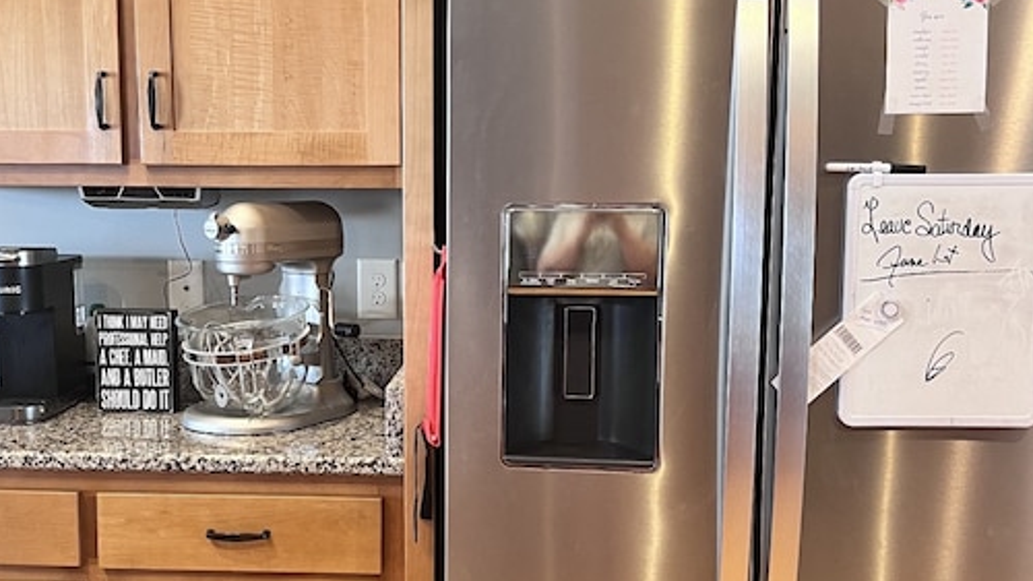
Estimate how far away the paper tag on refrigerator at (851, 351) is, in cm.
184.1
